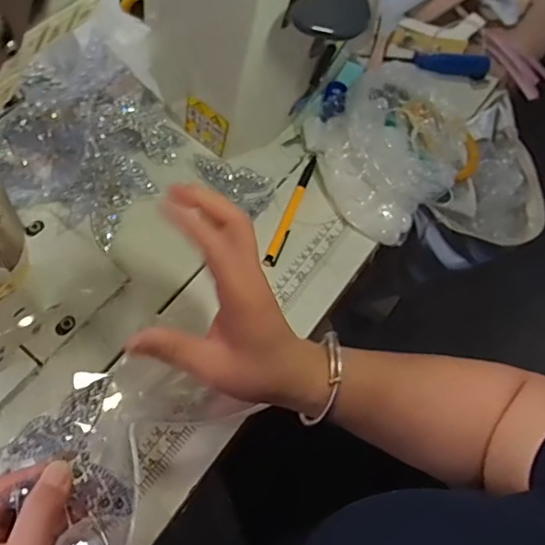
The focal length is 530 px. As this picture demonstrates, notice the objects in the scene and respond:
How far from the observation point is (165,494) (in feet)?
1.314

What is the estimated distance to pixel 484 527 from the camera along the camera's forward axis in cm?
27.3

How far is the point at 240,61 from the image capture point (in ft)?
1.364

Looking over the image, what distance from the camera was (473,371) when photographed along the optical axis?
405mm

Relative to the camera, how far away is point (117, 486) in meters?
0.338

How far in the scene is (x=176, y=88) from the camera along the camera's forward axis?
49.2 cm

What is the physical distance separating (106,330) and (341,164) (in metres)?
0.269

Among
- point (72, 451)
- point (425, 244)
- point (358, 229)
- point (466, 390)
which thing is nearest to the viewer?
point (72, 451)

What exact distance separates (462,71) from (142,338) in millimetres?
525

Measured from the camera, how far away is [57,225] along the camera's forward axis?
18.27 inches

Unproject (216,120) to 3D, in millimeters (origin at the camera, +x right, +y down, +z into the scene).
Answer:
(-53, -144, 493)

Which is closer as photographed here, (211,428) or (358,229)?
(211,428)

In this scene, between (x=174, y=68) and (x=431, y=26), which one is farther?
(x=431, y=26)

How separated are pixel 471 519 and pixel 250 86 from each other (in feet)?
1.134

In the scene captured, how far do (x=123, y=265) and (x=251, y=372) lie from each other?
0.203 m

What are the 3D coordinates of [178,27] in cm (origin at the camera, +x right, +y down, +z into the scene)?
(-7.9, -20.5, 43.1)

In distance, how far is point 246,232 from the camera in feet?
1.100

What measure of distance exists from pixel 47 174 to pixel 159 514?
0.996 ft

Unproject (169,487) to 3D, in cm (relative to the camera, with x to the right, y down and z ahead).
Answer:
(-7.7, 15.7, 40.3)

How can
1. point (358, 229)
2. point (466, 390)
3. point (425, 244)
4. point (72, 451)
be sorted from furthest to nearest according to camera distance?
point (425, 244)
point (358, 229)
point (466, 390)
point (72, 451)

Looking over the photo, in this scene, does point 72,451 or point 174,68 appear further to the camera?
point 174,68

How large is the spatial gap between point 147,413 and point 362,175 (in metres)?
0.283

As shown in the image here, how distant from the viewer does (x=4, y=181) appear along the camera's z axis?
468 mm
